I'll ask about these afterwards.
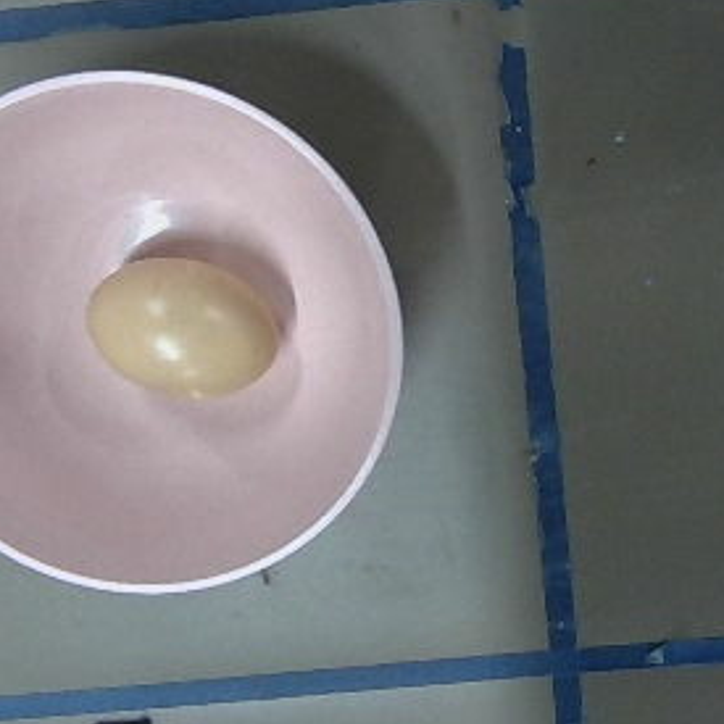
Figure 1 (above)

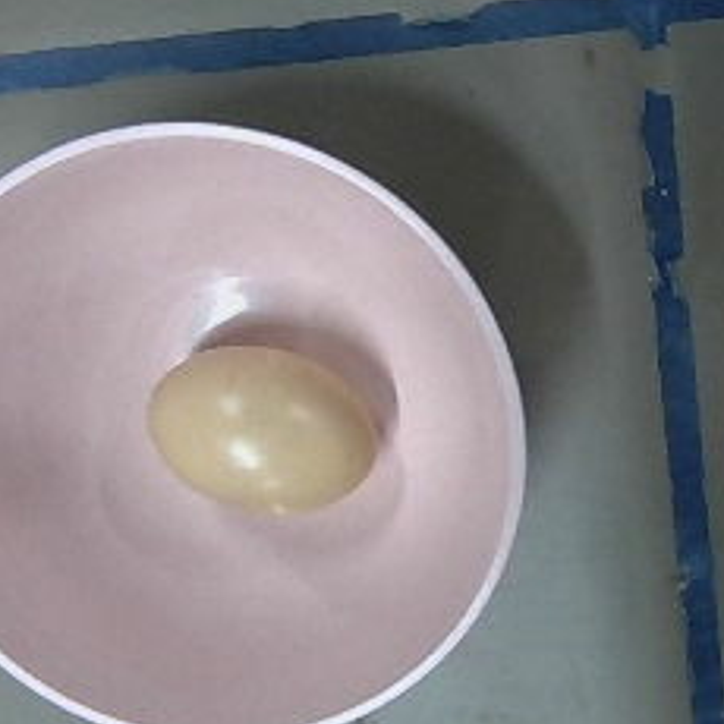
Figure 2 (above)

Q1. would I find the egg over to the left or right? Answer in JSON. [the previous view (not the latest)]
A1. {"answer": "left"}

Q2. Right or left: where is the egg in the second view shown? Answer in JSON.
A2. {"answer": "left"}

